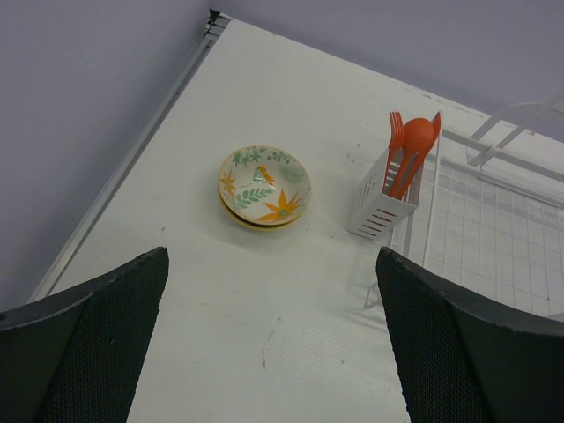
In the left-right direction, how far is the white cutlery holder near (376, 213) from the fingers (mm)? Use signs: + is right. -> 123
